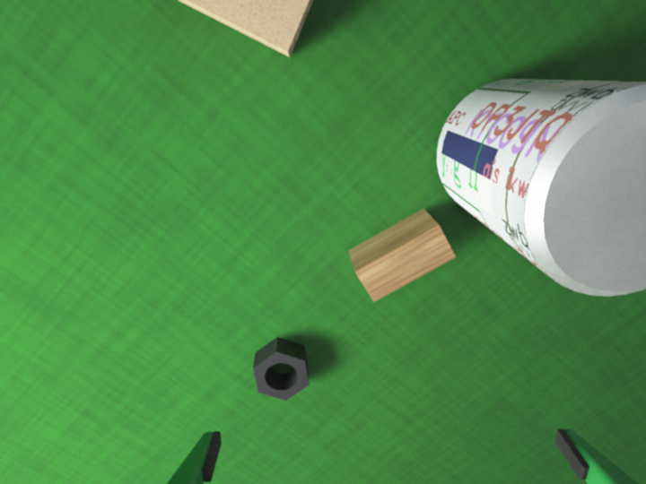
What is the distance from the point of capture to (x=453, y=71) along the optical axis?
234 millimetres

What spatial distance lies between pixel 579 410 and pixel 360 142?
25.1cm

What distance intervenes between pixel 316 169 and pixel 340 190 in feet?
0.060

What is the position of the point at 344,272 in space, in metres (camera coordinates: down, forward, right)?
(0.018, 0.272, 0.013)

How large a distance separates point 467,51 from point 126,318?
9.76 inches

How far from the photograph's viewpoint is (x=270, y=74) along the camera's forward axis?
9.04 inches

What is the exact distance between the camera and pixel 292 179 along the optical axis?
0.250 meters

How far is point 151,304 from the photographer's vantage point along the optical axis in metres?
0.272

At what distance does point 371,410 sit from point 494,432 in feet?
0.310

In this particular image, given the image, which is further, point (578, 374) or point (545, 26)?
point (578, 374)

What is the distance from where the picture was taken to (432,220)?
0.790 feet

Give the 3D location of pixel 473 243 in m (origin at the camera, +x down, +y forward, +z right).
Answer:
(0.001, 0.269, 0.091)

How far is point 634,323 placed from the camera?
29.6 cm

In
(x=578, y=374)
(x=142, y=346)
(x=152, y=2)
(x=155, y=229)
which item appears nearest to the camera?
(x=152, y=2)

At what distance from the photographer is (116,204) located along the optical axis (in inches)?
9.81

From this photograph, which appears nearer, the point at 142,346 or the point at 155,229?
the point at 155,229

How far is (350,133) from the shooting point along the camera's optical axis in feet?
0.795
